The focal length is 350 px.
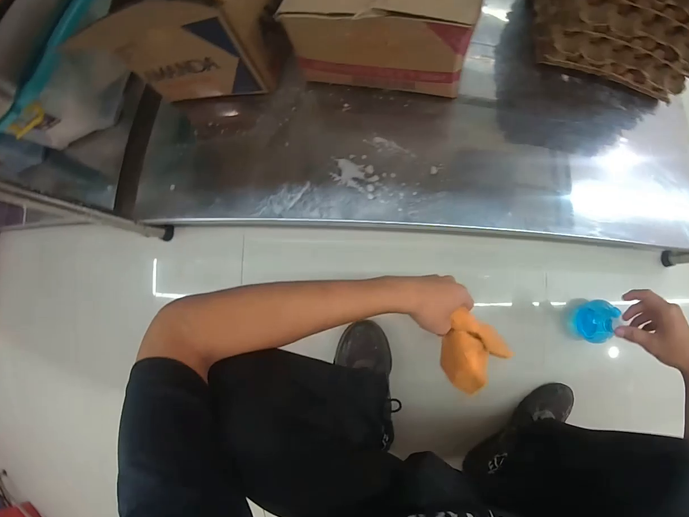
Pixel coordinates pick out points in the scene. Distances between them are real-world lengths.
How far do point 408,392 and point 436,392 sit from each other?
58 mm

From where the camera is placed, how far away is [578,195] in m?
1.061

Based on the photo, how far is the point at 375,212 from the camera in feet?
1.661

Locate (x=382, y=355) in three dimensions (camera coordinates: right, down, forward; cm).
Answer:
(6.2, 16.5, 57.3)

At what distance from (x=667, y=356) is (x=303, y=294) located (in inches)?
16.12

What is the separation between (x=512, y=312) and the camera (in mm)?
880

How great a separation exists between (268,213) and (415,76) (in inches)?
11.99

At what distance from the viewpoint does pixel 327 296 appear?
30.6 cm

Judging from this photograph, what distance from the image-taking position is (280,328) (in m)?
0.276

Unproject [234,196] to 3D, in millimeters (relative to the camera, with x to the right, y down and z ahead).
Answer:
(-186, -101, 551)

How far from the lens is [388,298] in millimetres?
337

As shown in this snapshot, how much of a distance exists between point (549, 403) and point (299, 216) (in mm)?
548

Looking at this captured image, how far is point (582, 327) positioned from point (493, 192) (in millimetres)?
1001

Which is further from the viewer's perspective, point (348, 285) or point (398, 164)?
point (398, 164)

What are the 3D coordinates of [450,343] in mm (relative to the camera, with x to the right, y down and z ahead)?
(135, 111, 422)

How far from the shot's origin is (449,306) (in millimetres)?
377

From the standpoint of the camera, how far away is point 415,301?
350 millimetres

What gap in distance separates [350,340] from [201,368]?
38.4 cm

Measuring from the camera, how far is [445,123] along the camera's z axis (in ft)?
1.666
